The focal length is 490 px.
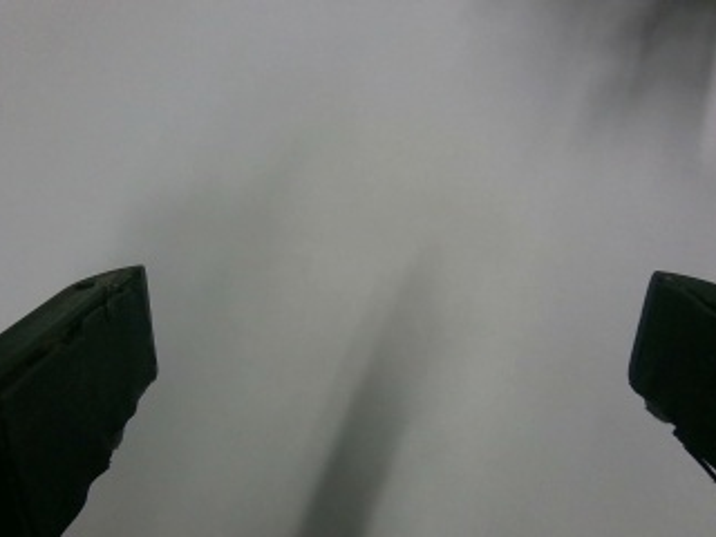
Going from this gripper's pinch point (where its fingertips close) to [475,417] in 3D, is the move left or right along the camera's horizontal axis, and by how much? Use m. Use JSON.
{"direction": "right", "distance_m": 0.036}

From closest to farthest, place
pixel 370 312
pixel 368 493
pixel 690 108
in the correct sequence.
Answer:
pixel 368 493
pixel 370 312
pixel 690 108

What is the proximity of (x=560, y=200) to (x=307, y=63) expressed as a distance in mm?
131

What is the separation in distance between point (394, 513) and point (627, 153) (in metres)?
0.19

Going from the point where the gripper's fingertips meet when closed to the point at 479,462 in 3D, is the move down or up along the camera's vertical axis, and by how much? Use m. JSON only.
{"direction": "down", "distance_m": 0.061}

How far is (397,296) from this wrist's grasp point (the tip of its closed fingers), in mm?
78

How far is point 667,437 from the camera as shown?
0.606 ft

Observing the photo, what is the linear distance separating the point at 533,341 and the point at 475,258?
4.0 cm

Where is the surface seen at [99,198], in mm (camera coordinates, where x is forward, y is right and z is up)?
(191, -103, 28)

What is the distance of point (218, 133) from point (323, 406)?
123 mm

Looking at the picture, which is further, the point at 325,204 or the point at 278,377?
the point at 325,204

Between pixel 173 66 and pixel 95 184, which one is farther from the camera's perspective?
pixel 173 66

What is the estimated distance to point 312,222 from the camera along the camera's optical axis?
0.20 m

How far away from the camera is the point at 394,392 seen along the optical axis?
0.584 feet

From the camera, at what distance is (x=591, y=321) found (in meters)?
0.20

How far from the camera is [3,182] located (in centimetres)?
18.8

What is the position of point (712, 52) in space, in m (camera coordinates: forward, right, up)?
(0.260, 0.188, 0.115)

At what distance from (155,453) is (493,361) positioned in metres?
0.12

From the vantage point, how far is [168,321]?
0.18m

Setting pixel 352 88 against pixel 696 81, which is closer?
pixel 352 88

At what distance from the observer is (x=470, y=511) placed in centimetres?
16.7

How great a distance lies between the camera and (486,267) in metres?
0.20

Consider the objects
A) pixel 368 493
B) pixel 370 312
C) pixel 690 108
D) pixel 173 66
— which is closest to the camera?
pixel 368 493

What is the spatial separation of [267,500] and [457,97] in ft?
0.62

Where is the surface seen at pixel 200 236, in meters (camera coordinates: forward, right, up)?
(0.190, -0.062, 0.013)

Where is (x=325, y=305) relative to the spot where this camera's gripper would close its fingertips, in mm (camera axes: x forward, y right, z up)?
(73, -19, -7)

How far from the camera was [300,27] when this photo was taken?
23.4 cm
